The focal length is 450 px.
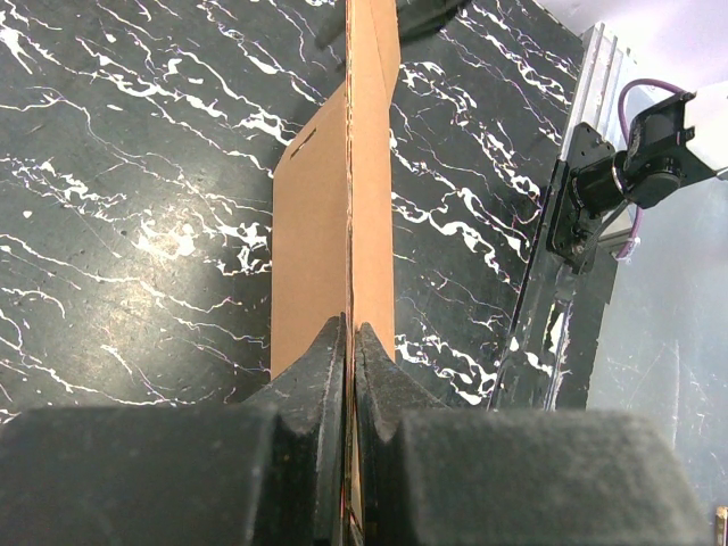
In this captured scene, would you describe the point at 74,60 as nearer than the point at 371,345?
No

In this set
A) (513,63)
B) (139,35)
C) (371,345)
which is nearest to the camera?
(371,345)

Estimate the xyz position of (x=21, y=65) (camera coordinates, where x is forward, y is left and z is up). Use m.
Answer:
(0.317, 0.241, 0.151)

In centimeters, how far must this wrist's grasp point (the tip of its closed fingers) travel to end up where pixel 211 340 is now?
21.7

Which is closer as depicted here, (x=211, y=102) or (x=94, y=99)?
(x=94, y=99)

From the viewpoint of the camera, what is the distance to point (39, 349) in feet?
0.947

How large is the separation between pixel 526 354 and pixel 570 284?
11.2cm

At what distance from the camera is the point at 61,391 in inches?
11.40

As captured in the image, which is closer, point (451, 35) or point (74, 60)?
point (74, 60)

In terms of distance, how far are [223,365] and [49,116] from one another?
220 mm

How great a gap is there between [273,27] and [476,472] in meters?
0.462

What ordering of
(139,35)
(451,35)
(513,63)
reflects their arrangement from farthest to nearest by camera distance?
(513,63) > (451,35) > (139,35)

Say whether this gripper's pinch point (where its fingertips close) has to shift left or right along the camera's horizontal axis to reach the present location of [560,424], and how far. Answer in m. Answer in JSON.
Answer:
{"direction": "right", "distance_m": 0.017}

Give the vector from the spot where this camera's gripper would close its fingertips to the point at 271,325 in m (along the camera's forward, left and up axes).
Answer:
(0.204, 0.065, -0.021)

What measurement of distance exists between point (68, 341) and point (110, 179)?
0.121 m

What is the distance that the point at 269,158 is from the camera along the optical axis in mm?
385

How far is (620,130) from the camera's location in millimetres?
623

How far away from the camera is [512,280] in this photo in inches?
18.87

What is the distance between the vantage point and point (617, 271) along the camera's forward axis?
0.560 m

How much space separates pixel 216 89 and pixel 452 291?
28.3 centimetres

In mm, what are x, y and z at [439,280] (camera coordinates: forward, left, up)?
(438, -82, -4)

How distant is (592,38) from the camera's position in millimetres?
637

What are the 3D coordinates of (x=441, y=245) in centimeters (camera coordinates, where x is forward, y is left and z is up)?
(44.7, -8.6, 3.1)

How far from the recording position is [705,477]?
22.04 inches

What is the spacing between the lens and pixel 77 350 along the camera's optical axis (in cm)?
29.8

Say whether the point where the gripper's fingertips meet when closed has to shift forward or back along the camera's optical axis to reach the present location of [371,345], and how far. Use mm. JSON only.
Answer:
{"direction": "back", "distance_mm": 32}

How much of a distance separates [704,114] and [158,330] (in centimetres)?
50.5
